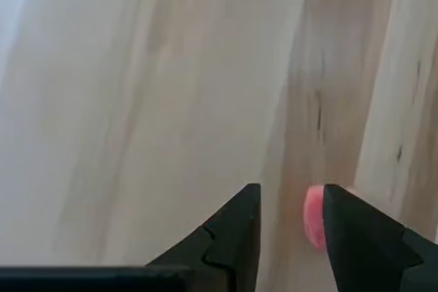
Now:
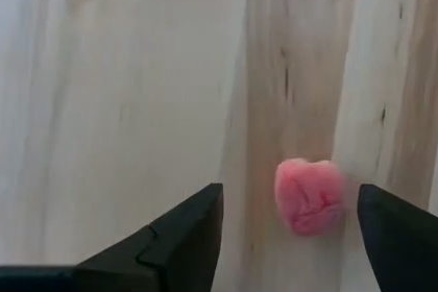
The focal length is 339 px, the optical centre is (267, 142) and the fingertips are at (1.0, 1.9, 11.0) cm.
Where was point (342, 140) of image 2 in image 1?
[363, 172]
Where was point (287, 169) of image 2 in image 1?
[316, 192]
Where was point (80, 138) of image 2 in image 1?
[146, 153]
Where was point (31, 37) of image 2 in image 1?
[118, 68]
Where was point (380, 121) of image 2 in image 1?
[396, 159]
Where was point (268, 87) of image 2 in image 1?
[303, 122]
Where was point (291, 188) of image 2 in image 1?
[317, 210]
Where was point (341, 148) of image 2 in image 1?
[362, 179]
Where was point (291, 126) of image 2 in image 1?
[320, 157]
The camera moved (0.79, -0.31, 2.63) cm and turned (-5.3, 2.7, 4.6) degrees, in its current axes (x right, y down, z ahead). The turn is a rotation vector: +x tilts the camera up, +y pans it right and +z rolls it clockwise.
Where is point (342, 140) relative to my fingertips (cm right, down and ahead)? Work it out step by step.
Match in image 1: (363, 172)
Lens distortion: small
Corrected for the turn = (363, 172) rotated by (5.3, -2.7, -4.6) degrees = (347, 133)
Disparity in y = 133 - 140 = -7 px, too small to triangulate
Depth by eye ≈ 13.7 cm
Right of the camera = (x - centre x) × depth / focal length = (342 - 267) × 13.7 / 339 = 3.0 cm
Down from the camera = (y - centre y) × depth / focal length = (140 - 142) × 13.7 / 339 = -0.1 cm
Offset = (right, down, depth) - fingertips = (3.0, -0.1, 13.7) - (1.0, 1.9, 11.0) = (2.0, -2.0, 2.7) cm
Would closing now pinch that exact spot? no
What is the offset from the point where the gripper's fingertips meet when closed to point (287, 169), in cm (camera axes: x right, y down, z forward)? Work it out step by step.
Match in image 1: (316, 192)
Lens distortion: small
Corrected for the turn = (316, 192) rotated by (5.3, -2.7, -4.6) degrees = (302, 157)
Disparity in x = 302 - 287 = 15 px
Pixels from centre = 302 - 267 = 35 px
Depth = (focal length × move right - pixels from centre × move ahead) / disparity = (339 × 0.79 - 35 × 2.63) / 15 = (267.81 - 92.05) / 15 = 175.76 / 15 = 11.7 cm
Right of the camera = (x - centre x) × depth / focal length = (287 - 267) × 11.7 / 339 = 0.7 cm
Down from the camera = (y - centre y) × depth / focal length = (169 - 142) × 11.7 / 339 = 0.9 cm
Offset = (right, down, depth) - fingertips = (0.7, 0.9, 11.7) - (1.0, 1.9, 11.0) = (-0.3, -1.0, 0.7) cm
Would closing now pinch that exact spot? maybe
